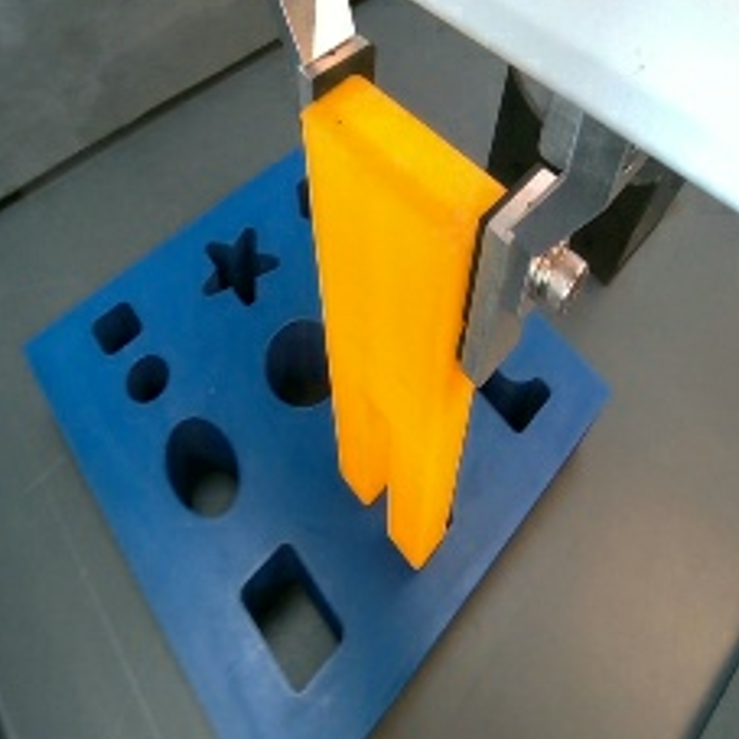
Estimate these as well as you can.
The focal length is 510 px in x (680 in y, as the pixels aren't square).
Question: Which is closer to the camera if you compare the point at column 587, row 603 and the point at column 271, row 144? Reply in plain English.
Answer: The point at column 587, row 603.

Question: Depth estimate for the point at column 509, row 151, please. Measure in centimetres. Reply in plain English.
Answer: Looks like 39.1 cm.

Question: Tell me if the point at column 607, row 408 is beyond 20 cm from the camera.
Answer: yes

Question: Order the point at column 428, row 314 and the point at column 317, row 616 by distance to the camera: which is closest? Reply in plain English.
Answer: The point at column 428, row 314, I think.

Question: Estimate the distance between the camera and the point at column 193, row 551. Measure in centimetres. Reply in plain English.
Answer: I'd estimate 23.2 cm.

